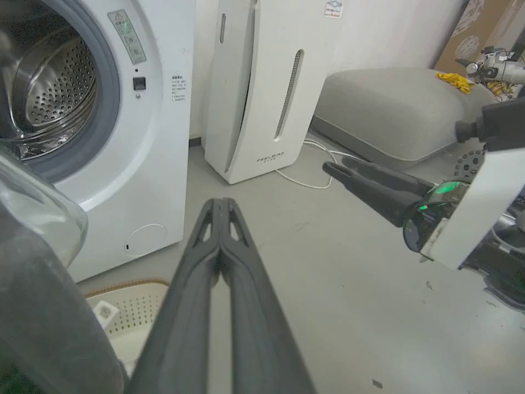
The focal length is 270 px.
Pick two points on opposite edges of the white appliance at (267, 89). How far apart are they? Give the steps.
Actual size ≈ 40.5 cm
Edges: (210, 82), (318, 96)
Size in the image = sqrt((318 - 210)^2 + (96 - 82)^2) = 109 px
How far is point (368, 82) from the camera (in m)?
1.289
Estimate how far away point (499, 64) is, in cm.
107.9
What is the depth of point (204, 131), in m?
1.223
